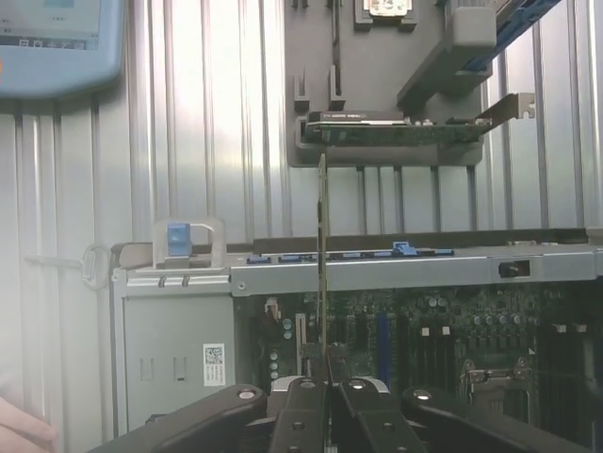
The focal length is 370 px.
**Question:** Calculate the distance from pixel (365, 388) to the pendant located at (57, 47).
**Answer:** It comes to 417 millimetres.

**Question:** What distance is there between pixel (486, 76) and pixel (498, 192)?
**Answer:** Roughly 120 millimetres.

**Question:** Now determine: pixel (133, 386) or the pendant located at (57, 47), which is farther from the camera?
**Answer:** The pendant located at (57, 47) is the more distant one.

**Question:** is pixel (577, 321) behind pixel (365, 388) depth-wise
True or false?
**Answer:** True

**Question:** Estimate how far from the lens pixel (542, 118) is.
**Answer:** About 399 millimetres.

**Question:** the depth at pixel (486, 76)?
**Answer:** About 357 millimetres from the camera.

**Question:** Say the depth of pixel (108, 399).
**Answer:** Around 382 millimetres.

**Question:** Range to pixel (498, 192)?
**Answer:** Its depth is about 396 millimetres.

